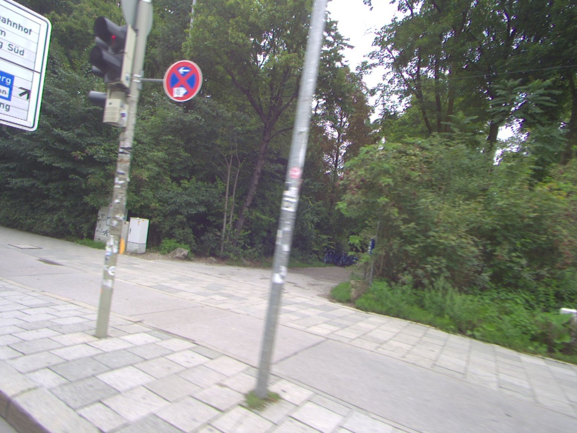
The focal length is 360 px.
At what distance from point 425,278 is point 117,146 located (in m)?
10.7

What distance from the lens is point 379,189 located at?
9032 millimetres

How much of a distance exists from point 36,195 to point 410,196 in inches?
563

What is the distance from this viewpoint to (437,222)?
26.5 ft

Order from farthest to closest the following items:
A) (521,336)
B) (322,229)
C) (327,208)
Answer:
(327,208)
(322,229)
(521,336)

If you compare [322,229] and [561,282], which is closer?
[561,282]

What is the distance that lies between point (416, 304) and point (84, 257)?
8707 millimetres

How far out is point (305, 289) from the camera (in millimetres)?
9227

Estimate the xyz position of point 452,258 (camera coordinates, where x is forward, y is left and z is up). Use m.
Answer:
(7.91, -3.58, -0.88)

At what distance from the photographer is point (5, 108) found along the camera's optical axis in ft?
23.5

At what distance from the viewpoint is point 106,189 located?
495 inches

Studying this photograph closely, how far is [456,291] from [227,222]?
9.72 metres

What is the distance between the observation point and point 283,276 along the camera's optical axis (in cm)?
1149

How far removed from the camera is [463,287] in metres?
8.66

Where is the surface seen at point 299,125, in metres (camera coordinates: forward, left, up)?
(2.96, -0.09, 0.72)

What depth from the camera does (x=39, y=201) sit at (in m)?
14.1

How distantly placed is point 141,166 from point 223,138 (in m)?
3.32

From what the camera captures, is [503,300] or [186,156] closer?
[503,300]

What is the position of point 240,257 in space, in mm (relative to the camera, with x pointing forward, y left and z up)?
(14699, 2011, -1649)

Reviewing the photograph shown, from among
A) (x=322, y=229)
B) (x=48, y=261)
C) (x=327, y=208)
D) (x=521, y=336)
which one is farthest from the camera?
(x=327, y=208)

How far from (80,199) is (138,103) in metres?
11.3

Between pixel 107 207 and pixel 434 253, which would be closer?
pixel 434 253

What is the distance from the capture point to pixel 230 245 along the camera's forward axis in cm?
1439
